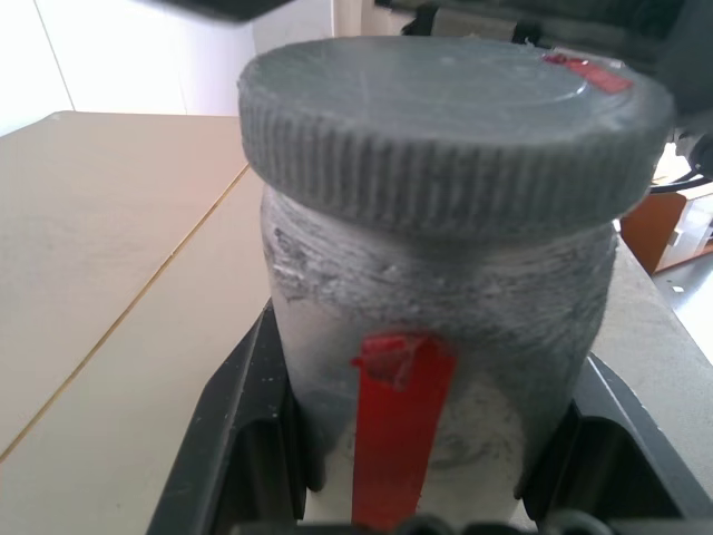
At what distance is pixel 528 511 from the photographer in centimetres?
6.9

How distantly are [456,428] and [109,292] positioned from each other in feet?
1.145

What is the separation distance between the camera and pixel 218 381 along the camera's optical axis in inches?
2.56

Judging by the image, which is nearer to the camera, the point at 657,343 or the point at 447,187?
the point at 447,187

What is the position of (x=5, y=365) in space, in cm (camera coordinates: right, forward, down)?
(-22.8, 27.9, 6.2)

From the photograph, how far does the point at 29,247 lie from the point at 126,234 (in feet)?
0.275

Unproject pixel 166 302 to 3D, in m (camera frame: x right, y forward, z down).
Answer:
(-0.143, 0.327, 0.025)

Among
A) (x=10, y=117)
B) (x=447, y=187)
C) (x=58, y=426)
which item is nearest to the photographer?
(x=447, y=187)

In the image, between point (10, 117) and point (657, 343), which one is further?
point (10, 117)

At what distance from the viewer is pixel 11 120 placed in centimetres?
68.9

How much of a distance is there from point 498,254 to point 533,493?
41 millimetres

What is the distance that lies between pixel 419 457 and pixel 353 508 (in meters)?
0.016

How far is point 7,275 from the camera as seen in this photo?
359 millimetres

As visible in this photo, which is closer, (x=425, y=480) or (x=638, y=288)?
(x=425, y=480)

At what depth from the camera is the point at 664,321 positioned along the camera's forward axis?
304mm

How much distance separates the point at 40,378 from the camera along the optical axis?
270 millimetres

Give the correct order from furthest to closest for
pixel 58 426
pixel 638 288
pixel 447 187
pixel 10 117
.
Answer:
pixel 10 117 → pixel 638 288 → pixel 58 426 → pixel 447 187

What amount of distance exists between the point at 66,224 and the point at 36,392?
0.227 meters

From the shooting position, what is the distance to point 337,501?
6.7 centimetres

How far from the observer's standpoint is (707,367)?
0.269 meters

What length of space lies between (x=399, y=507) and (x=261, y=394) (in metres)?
0.026

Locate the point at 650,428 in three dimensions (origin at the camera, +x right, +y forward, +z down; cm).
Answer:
(4.1, 6.1, 2.2)

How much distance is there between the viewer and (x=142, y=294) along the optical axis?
335 millimetres
